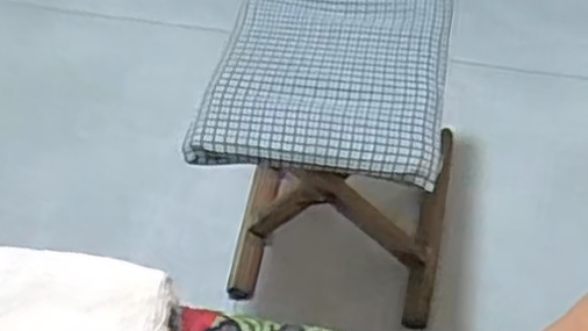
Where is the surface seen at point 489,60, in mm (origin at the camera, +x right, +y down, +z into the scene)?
(295, -158, 1170)

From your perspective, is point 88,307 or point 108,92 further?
point 108,92

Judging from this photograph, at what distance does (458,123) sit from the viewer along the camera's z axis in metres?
1.083

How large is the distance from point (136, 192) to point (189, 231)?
0.118m

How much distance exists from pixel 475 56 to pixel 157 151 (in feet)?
1.628

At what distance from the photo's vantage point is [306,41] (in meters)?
0.809

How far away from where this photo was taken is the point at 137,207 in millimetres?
1109

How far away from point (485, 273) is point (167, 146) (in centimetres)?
49.3

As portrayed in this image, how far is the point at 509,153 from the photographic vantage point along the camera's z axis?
1.075 meters

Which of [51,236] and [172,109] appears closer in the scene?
[51,236]

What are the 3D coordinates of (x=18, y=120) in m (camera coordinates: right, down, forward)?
(-0.411, -0.068, 1.195)

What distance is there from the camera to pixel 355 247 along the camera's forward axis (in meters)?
0.976

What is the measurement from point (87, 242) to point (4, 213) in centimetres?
13.3

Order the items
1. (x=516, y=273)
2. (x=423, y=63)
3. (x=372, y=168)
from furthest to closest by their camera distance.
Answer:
(x=516, y=273)
(x=423, y=63)
(x=372, y=168)

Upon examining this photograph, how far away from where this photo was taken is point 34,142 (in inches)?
46.62

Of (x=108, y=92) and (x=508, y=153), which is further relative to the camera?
(x=108, y=92)

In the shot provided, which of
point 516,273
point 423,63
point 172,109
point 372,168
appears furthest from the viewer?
point 172,109

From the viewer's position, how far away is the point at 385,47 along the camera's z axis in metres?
0.789

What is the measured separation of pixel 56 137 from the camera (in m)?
1.195

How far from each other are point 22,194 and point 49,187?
37 mm

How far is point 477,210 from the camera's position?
1.025 metres

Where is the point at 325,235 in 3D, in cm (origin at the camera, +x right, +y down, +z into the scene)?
(4.0, 8.6, 97.5)

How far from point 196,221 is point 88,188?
0.182 m
